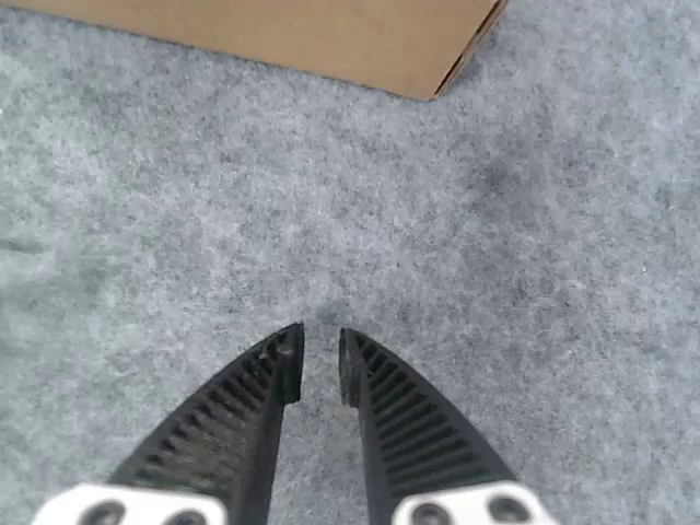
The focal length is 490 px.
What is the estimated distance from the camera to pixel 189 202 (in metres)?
0.15

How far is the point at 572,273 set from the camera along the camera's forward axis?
6.58 inches

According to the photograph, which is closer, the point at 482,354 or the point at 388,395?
the point at 388,395

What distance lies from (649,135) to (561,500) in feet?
0.43

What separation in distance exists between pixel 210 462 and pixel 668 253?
0.17m

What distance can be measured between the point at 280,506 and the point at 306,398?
3.0 cm

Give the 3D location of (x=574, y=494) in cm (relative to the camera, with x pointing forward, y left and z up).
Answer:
(15.4, -6.7, -7.2)

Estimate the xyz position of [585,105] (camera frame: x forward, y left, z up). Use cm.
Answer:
(18.0, -8.2, 5.8)

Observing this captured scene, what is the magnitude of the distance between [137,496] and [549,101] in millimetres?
173

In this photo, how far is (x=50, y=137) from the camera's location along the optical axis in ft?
0.48

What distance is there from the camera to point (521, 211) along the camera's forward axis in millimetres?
168

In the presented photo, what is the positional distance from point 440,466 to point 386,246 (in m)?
0.08

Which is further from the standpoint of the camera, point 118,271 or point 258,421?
point 118,271

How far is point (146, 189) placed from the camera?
0.487ft

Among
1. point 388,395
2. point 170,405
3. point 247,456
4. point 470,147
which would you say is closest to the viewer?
point 247,456

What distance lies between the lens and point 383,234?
15.8cm

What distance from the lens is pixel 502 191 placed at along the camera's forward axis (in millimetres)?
168

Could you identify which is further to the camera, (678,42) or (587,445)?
(678,42)

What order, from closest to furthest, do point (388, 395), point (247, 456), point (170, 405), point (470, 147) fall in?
1. point (247, 456)
2. point (388, 395)
3. point (170, 405)
4. point (470, 147)

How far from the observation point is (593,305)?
166 millimetres

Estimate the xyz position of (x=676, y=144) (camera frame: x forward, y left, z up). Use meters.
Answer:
(0.184, -0.118, 0.044)

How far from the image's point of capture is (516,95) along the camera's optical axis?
0.578 feet

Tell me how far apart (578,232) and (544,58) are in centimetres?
6.6
